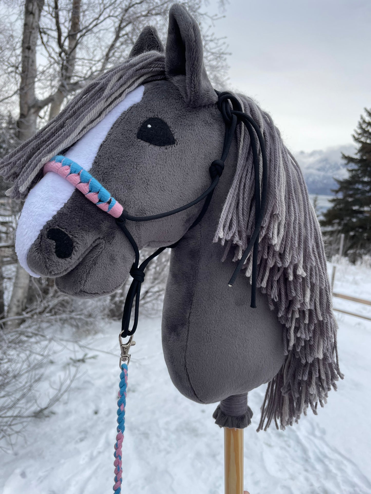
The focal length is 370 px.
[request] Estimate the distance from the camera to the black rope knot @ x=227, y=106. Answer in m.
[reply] about 0.461 meters
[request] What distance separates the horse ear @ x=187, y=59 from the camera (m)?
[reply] about 0.412 meters
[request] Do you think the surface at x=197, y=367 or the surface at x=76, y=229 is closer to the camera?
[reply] the surface at x=76, y=229
